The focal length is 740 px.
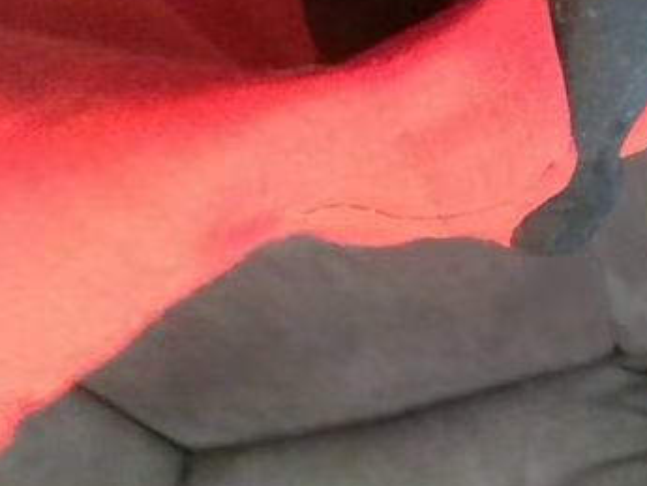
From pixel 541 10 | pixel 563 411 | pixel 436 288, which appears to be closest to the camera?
pixel 541 10

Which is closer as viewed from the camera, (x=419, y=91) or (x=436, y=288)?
(x=419, y=91)

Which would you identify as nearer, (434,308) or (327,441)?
(434,308)

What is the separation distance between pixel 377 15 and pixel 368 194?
1.6 centimetres

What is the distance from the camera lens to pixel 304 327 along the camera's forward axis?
62.7cm

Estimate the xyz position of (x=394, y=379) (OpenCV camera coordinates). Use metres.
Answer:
(0.068, 0.131, 0.703)

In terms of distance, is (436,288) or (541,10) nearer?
(541,10)

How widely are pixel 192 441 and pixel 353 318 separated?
32.8cm

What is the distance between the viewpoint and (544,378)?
2.329 ft

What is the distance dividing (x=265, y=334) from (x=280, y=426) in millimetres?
199

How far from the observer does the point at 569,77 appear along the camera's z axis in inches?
2.40

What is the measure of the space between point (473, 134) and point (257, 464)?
0.80 metres

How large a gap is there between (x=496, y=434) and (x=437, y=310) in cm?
17.7

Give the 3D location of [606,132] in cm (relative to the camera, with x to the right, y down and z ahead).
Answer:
(2.6, -1.0, 6.6)

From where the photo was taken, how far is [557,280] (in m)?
0.59

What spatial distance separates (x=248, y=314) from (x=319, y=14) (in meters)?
0.56

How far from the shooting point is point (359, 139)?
0.06 metres

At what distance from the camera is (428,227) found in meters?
0.07

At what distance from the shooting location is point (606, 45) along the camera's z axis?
0.06 metres

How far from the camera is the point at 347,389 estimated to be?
720mm

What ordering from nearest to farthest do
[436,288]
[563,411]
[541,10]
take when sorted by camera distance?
1. [541,10]
2. [436,288]
3. [563,411]

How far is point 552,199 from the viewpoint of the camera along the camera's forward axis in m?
0.08

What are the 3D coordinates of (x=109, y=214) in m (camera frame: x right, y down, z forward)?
(-0.019, -0.002, 0.068)
